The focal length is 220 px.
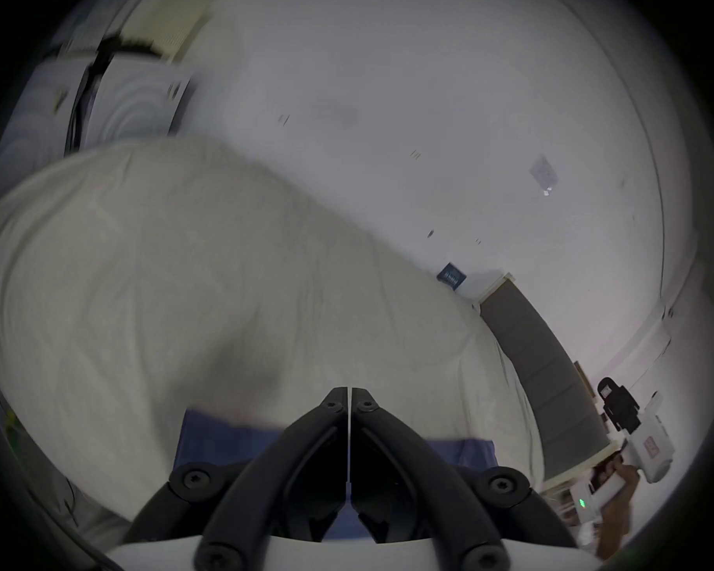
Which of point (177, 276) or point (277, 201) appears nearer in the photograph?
point (177, 276)

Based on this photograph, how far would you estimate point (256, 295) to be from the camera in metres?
0.366

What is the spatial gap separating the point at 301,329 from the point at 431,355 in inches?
15.06

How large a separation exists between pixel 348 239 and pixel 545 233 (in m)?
1.336

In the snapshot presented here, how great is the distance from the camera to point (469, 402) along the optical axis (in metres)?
0.527

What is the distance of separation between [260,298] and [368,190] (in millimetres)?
891

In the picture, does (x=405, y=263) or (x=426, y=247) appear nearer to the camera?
(x=405, y=263)

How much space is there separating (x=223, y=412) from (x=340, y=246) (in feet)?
1.983

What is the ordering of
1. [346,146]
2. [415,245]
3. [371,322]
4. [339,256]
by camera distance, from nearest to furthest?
[371,322] → [339,256] → [346,146] → [415,245]

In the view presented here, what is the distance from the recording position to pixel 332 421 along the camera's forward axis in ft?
0.249

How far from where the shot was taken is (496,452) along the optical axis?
434mm

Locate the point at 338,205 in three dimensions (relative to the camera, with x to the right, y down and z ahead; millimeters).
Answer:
(-93, -415, 1109)

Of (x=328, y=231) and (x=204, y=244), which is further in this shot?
(x=328, y=231)

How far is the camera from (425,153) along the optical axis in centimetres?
95.1

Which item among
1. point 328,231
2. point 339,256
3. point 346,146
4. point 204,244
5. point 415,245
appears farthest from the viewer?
point 415,245

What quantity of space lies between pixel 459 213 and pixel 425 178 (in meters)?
0.278

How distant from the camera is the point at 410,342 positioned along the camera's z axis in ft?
1.845

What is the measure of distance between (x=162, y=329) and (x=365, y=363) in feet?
1.150

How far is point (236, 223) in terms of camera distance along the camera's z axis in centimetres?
47.1

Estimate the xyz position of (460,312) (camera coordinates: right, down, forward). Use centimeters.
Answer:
(50.7, 13.3, 101.7)

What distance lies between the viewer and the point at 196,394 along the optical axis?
197mm

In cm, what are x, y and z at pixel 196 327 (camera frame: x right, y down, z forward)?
(-22.5, 5.8, 25.5)

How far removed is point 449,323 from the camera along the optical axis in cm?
83.1
